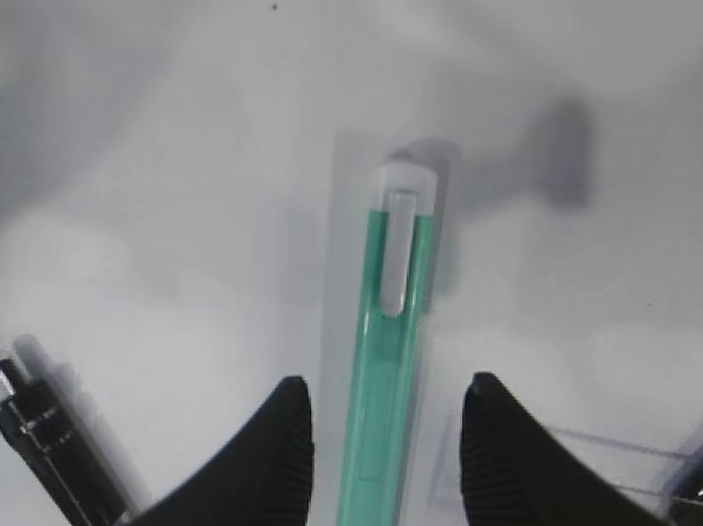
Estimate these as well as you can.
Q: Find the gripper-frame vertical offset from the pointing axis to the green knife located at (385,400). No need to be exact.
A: down by 0.02 m
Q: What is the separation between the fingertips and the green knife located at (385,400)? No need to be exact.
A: about 0.03 m
